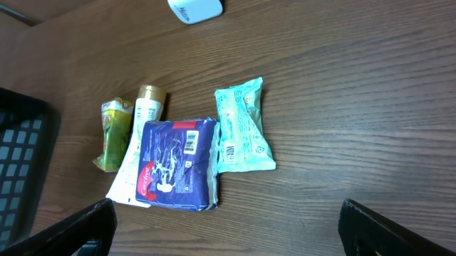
Prompt: How far to go forward till I'm level with the purple pack at (178, 163)? (Unit: m)
Response: 0.197m

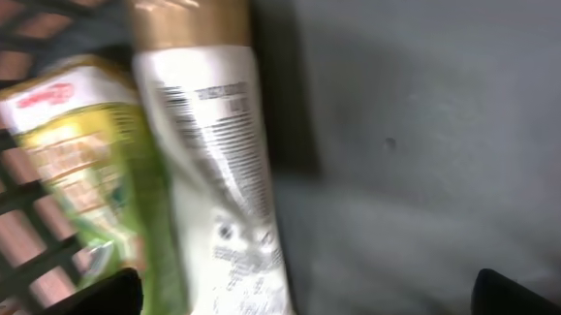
Prompt: How far to go forward till I'm level with the wrapper at (87, 174)? (Unit: m)
Response: 0.048m

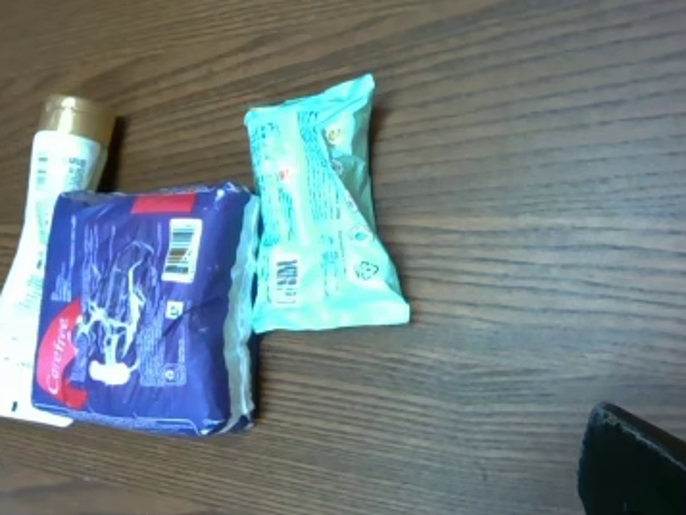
Prompt: How far to go forward till I'm level with the small barcode? (Unit: m)
Response: 0.211m

